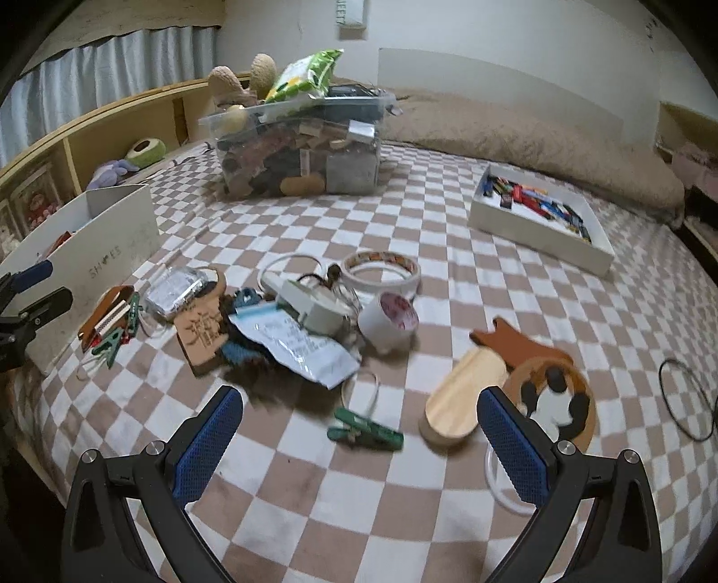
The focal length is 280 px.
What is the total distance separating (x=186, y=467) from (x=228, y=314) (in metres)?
0.159

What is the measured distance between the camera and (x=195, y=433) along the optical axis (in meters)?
0.072

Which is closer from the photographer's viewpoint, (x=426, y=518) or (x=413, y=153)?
(x=426, y=518)

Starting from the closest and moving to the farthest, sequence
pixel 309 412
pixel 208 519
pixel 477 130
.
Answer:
pixel 208 519 → pixel 309 412 → pixel 477 130

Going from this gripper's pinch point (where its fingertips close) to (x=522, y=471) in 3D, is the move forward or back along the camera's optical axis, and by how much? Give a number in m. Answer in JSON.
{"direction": "back", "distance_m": 0.063}

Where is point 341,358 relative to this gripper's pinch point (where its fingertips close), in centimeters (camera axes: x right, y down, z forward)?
(-1.7, 0.4, 9.0)

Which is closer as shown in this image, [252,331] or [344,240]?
[252,331]

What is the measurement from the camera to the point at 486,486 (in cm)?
14.9

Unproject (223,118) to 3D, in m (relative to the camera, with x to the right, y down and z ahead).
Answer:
(-0.254, -0.350, 0.374)

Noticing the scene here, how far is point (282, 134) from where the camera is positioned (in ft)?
1.381

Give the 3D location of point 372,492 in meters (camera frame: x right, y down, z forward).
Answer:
(0.007, 0.119, 0.152)

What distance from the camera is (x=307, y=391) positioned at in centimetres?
21.0

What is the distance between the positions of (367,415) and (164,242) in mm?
445

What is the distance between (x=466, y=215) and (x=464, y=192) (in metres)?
0.120

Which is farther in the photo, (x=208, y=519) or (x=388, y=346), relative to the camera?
(x=388, y=346)

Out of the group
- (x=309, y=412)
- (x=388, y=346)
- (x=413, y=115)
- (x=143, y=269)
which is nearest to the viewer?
(x=309, y=412)

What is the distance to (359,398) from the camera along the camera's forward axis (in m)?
0.206

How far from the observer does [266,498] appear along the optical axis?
14.3cm

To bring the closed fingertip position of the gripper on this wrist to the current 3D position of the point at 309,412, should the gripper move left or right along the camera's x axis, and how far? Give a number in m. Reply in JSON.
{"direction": "left", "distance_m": 0.040}

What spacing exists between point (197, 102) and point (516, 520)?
1479 millimetres

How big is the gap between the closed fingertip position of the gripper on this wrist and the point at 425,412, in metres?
0.070

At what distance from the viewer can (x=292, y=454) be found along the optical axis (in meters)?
0.170

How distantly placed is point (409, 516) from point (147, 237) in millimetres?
496

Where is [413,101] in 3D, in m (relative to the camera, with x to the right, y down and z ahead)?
(0.189, -0.757, 0.793)

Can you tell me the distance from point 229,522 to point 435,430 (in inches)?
5.98

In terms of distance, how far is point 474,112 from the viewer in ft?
2.350

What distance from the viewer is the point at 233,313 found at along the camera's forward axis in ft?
0.678
